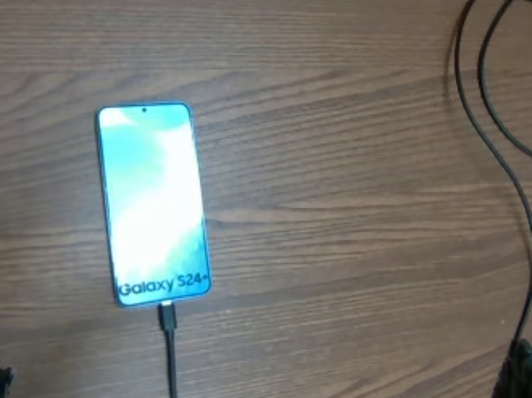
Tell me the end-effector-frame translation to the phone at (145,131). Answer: left: 88 millimeters, down: 68 millimeters and forward: 323 millimeters
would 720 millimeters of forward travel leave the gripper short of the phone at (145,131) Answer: nope
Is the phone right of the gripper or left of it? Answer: left
